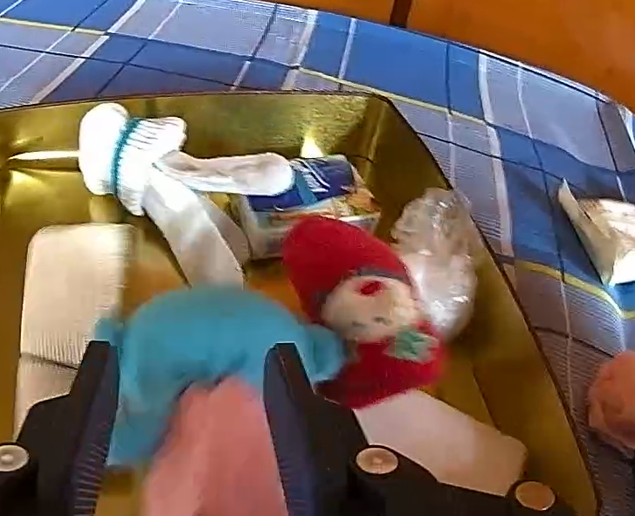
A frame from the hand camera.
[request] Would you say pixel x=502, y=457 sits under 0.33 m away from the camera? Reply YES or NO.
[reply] YES
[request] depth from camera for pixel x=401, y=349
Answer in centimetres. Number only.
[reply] 19.1
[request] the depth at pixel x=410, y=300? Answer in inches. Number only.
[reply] 8.0
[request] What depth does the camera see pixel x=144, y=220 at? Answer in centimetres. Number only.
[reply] 28.1
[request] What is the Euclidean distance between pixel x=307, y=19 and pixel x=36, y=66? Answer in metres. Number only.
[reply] 0.252
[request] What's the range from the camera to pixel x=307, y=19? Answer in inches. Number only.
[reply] 18.6
